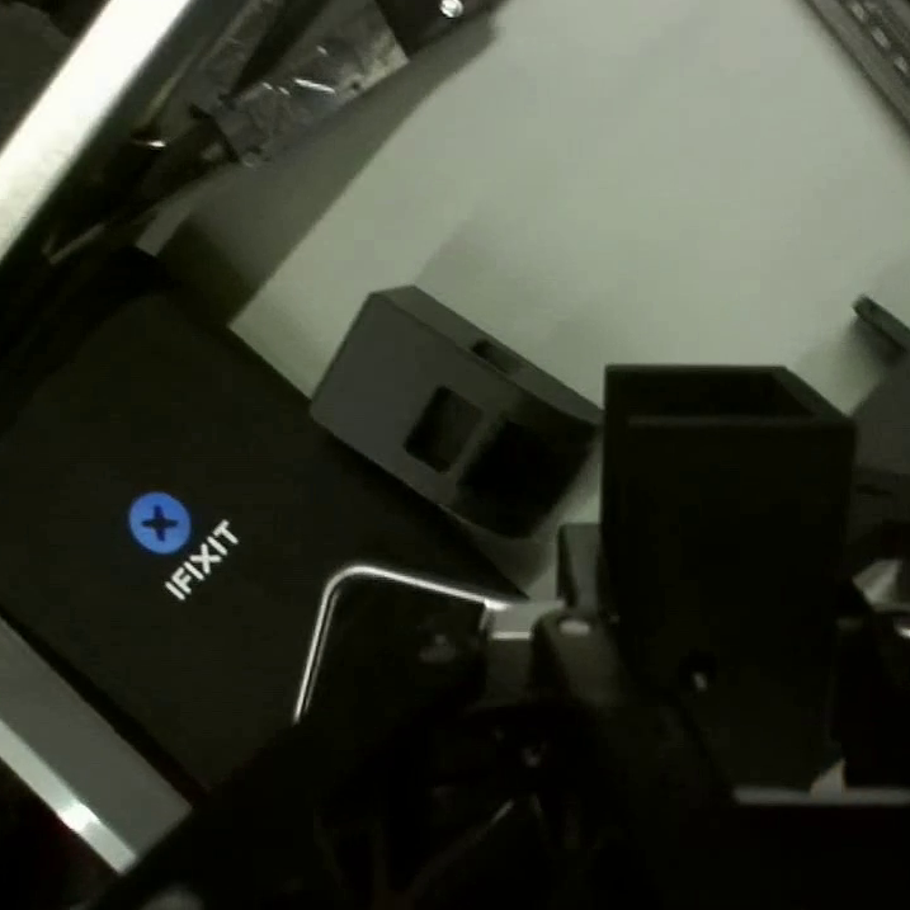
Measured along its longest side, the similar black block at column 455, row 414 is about 3.3 inches.
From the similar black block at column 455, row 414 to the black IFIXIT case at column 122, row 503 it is 4.8 inches.
